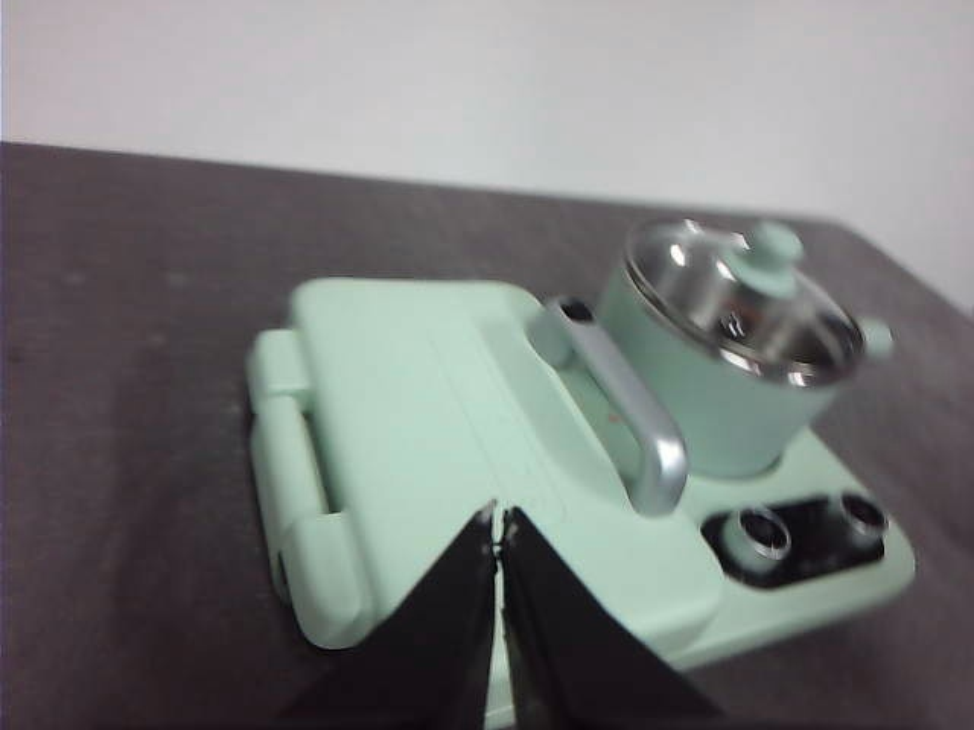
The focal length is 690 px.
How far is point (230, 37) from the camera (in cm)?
59.5
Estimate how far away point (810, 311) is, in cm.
46.8
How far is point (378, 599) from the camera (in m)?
0.271
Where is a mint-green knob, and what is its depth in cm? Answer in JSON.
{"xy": [763, 266], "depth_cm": 40.9}
